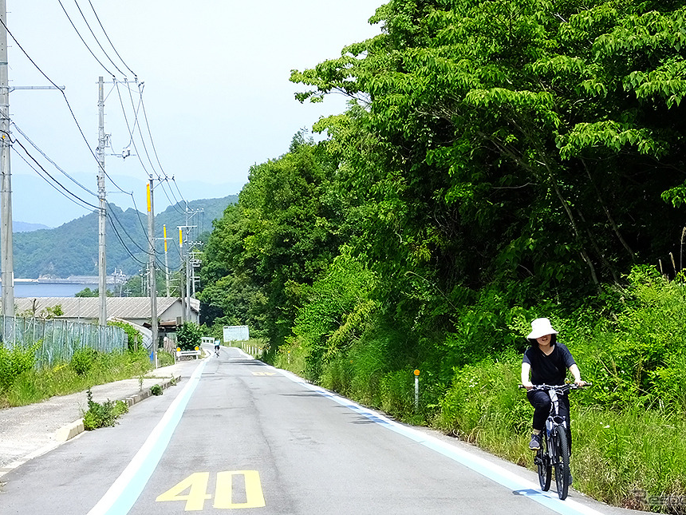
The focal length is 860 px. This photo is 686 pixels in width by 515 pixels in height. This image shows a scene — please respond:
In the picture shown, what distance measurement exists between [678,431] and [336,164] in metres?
17.9

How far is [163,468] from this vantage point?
11.0 m

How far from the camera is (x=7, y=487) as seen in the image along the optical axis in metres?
9.86

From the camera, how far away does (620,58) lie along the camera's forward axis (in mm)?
12547

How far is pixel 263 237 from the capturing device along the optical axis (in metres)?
54.4

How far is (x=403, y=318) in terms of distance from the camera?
22.6 meters

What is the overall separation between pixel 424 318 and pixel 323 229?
1327 inches

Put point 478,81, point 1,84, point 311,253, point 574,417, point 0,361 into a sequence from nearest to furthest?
point 574,417, point 478,81, point 0,361, point 1,84, point 311,253

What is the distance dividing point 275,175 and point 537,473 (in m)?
45.4

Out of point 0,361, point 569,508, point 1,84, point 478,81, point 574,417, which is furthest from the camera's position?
point 1,84

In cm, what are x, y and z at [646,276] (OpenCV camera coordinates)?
(460, 29, 1302)

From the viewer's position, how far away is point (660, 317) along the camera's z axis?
37.2 feet

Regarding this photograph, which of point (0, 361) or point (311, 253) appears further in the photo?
point (311, 253)

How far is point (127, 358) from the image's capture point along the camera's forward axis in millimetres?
45950

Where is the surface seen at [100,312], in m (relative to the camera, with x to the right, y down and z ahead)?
(-11.32, 2.57, 40.26)

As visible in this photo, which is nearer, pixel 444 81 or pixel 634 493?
pixel 634 493

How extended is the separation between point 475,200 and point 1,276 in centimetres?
1522

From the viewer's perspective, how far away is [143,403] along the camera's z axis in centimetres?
2476

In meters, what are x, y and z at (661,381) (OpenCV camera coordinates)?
(4.02, 1.56, 10.83)

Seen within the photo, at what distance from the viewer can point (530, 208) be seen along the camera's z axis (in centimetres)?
1558

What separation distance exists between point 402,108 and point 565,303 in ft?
14.8

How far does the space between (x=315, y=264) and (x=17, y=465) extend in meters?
41.5

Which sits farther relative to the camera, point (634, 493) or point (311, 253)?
point (311, 253)
